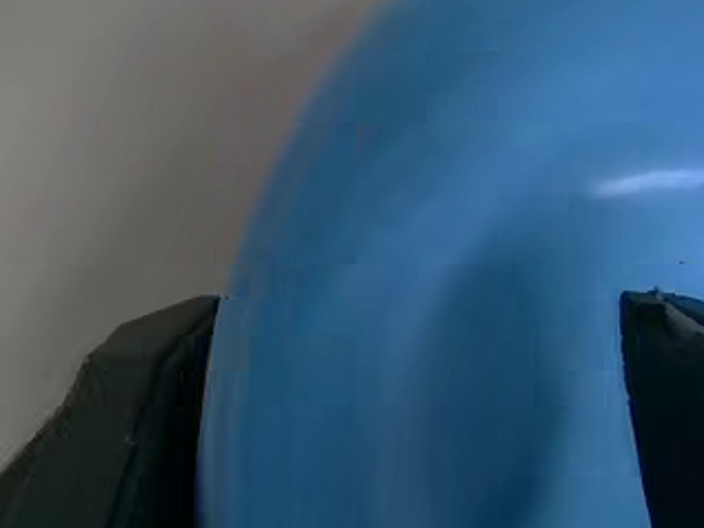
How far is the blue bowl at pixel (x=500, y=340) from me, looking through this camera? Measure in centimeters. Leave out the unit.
11.9
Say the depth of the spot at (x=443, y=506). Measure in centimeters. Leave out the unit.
11.4
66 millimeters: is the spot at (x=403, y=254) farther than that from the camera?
Yes
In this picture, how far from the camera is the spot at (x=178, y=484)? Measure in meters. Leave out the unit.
0.074
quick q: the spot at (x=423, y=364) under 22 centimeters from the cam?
Yes
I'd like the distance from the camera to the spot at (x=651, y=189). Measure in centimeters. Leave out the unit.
12.5
